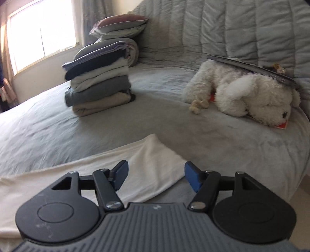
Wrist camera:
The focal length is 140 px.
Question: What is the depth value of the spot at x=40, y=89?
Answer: 189.3 cm

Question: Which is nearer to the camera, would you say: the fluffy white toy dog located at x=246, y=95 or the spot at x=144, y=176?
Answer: the spot at x=144, y=176

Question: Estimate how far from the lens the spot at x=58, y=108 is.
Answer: 52.1 cm

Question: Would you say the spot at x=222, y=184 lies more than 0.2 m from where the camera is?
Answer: no

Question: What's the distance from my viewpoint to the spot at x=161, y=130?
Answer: 27.0 cm

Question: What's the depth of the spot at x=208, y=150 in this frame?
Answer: 20.4 cm

